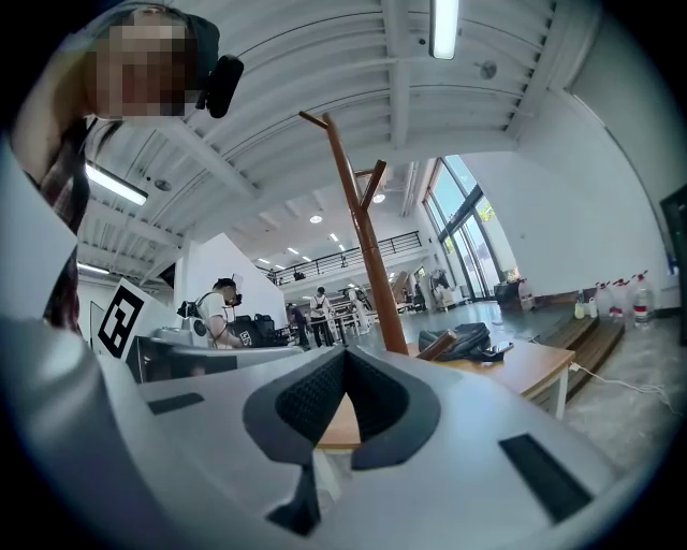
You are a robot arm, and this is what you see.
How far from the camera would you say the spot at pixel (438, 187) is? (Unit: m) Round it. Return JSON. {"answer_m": 4.62}
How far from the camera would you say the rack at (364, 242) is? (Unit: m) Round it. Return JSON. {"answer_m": 0.28}
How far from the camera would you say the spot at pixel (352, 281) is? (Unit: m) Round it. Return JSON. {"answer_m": 5.86}
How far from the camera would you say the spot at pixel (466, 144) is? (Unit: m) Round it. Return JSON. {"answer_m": 1.52}
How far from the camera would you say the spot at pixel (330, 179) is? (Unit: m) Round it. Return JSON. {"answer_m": 1.82}
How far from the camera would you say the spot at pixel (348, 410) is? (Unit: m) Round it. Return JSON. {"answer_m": 0.51}
